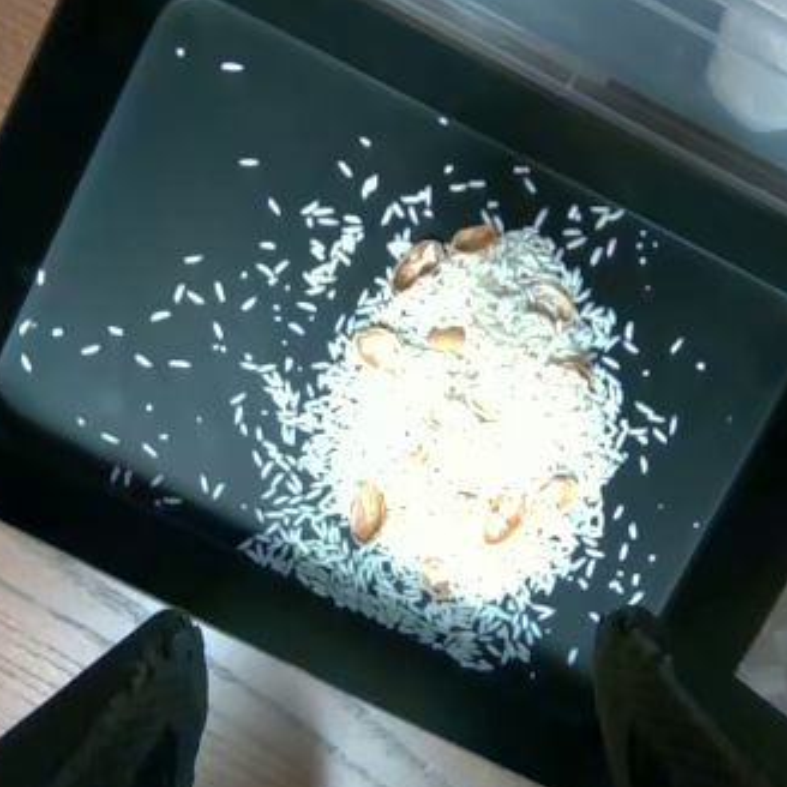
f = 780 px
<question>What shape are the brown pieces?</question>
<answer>They are roughly oval.</answer>
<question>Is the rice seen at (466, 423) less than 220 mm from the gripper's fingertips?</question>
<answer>Yes</answer>
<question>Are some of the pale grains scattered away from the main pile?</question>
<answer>Yes, many loose grains are scattered around the pile.</answer>
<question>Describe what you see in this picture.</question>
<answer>A black tray on a wood-grain surface holds a brightly lit pile of white, rice-like grains with some brown, nut-like pieces mixed in, and dark gripper fingers show at the bottom edge.</answer>
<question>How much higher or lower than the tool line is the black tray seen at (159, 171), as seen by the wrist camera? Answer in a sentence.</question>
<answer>Relative to where the jaws point in the wrist view, the black tray seen at (159, 171) is 18 mm up.</answer>
